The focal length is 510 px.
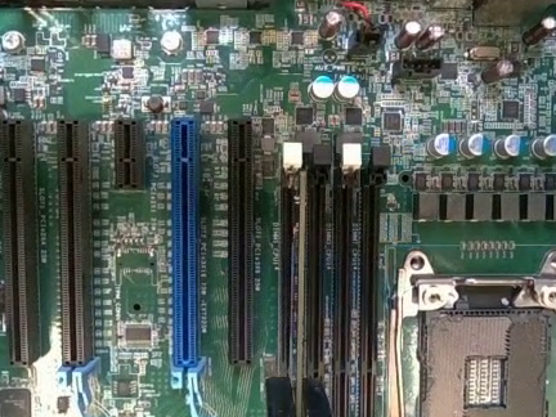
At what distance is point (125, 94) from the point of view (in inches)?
7.45

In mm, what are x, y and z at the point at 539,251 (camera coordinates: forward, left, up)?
(200, -102, -17)

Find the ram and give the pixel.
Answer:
[303,309]

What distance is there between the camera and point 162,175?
0.190 meters

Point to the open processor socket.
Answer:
[485, 368]

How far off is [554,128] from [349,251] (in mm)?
93

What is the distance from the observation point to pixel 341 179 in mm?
188

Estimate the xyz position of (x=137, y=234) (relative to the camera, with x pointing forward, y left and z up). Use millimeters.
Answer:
(189, 53, -10)

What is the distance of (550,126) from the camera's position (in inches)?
7.91

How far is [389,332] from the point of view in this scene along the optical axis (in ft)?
0.638

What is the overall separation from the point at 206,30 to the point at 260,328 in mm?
114

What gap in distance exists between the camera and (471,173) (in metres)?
0.198

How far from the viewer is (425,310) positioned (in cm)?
19.4

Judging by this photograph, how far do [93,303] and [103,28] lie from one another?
0.338 ft

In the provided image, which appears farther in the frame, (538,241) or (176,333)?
(538,241)

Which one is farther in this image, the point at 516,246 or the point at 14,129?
the point at 516,246

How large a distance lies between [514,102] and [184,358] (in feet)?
0.516

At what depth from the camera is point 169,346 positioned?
190 mm
